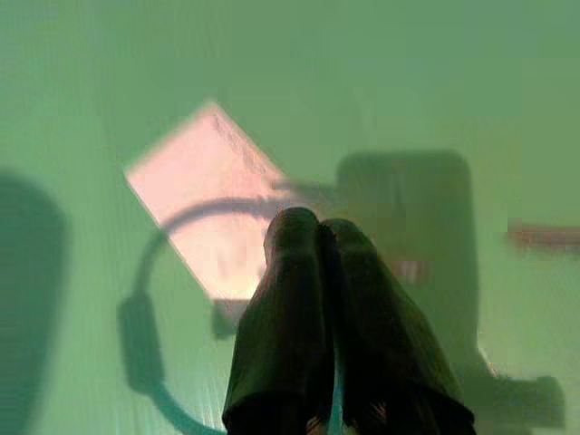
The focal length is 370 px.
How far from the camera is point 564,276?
120 millimetres

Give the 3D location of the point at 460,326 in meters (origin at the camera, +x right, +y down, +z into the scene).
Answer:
(0.056, 0.037, 0.120)

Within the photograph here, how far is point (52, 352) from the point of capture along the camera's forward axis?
12.9 cm

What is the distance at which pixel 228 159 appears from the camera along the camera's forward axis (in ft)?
0.464

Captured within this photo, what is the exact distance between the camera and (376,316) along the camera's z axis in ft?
0.205

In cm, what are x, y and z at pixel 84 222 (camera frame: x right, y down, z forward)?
(-7.9, 0.4, 14.0)

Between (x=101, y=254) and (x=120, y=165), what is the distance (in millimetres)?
35

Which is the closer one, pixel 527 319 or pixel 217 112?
pixel 527 319

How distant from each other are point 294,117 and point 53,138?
0.100m

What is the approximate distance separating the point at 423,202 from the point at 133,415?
122 mm

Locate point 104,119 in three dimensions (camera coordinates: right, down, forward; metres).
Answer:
(-0.076, -0.039, 0.151)

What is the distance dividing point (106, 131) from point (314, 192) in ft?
0.290

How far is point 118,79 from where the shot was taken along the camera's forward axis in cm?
15.4

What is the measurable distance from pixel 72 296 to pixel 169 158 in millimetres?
62

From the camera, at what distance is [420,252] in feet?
0.420

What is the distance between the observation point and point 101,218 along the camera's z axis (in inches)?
5.52

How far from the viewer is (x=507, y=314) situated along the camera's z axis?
0.392 feet

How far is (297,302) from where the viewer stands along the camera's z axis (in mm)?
63

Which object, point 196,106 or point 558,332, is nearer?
point 558,332

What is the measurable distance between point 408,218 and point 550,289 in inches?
1.96
